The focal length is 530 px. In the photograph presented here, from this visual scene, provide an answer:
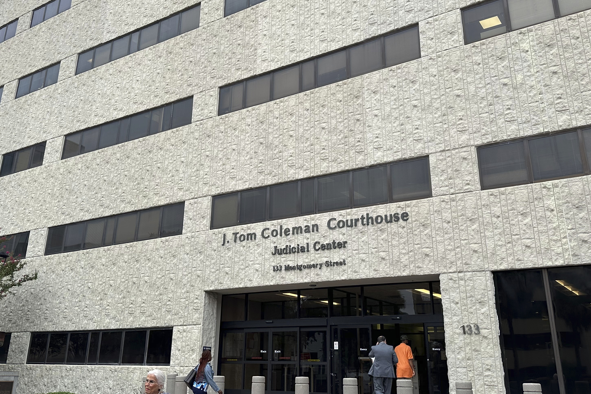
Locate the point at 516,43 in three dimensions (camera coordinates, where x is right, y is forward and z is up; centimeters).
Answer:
(645, 1554, 446)

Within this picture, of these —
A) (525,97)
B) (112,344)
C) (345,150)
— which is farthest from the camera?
(112,344)

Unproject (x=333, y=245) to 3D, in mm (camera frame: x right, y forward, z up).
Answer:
(1213, 17111, -1543)

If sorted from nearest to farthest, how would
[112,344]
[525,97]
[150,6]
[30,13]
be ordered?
1. [525,97]
2. [112,344]
3. [150,6]
4. [30,13]

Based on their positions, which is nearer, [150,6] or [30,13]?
[150,6]

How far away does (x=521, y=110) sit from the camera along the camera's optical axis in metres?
15.0

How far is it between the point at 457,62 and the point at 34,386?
21.4 meters

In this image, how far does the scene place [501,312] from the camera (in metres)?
14.3

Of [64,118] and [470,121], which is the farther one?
[64,118]

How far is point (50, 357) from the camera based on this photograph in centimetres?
2331

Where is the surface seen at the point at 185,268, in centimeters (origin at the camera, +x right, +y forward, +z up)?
(-416, 2020, -269)

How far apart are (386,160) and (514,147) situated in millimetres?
3747

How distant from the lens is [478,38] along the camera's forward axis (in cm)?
1632

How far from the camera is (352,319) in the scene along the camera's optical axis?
17.4 m

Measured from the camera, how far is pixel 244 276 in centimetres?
1876

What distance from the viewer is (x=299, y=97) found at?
19277 millimetres

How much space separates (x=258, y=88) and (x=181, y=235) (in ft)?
21.2

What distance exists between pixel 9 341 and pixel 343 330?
16794 mm

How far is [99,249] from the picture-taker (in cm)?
2306

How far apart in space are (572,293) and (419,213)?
436 cm

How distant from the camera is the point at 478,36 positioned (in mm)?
16335

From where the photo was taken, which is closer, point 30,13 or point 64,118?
point 64,118

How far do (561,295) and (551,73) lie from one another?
5.99 meters
